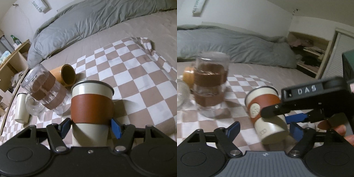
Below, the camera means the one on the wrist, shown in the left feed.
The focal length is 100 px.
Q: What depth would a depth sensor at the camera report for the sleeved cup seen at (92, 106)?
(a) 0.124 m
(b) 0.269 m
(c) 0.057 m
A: a
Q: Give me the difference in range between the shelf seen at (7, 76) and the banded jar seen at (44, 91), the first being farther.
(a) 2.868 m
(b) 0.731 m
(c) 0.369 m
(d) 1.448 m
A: b
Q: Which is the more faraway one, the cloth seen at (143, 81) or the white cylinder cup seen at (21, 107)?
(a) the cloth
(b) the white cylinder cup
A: b
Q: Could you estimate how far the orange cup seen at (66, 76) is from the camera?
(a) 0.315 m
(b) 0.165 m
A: a
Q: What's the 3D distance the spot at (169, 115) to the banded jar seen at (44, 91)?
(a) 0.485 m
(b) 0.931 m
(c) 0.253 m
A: c
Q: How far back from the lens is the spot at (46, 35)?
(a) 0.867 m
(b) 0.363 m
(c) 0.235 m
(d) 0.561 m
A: a
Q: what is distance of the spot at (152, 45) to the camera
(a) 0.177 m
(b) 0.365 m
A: b
